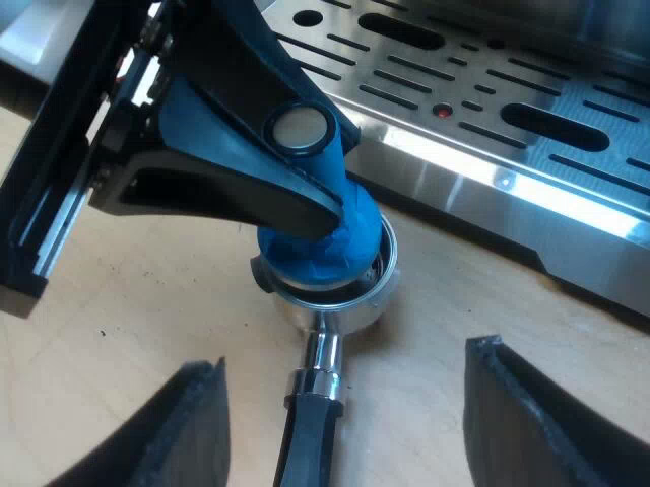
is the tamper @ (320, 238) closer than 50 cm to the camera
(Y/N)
Y

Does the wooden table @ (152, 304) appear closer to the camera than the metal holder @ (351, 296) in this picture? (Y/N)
N

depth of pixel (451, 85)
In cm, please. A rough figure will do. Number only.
34

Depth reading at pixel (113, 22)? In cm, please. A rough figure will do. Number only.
16

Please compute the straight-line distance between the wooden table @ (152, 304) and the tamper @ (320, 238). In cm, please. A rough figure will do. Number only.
15

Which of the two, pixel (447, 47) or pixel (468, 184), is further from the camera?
pixel (447, 47)

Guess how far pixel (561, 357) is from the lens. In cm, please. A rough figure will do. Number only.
30

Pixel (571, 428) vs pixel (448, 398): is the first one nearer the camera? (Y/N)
Y

